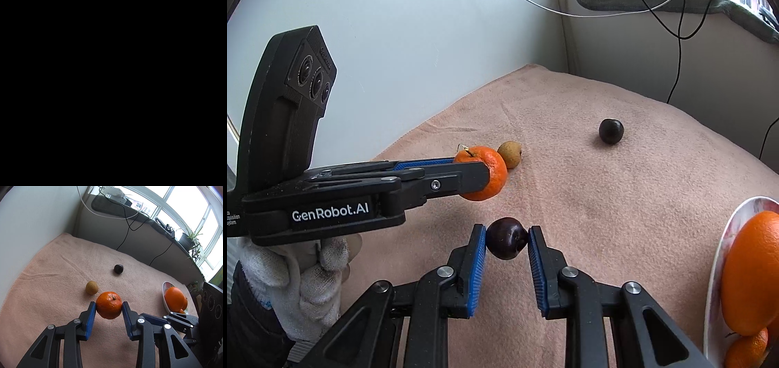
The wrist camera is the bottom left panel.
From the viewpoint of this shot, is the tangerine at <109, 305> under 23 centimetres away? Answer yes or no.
Yes.
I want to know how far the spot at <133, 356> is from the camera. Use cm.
11.4 centimetres.
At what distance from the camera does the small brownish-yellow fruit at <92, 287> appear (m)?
0.167 metres.
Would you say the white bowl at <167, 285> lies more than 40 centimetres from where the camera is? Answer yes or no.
No.
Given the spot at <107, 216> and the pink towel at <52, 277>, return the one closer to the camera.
The pink towel at <52, 277>.
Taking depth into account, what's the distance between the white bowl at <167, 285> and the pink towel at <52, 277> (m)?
0.368 metres.
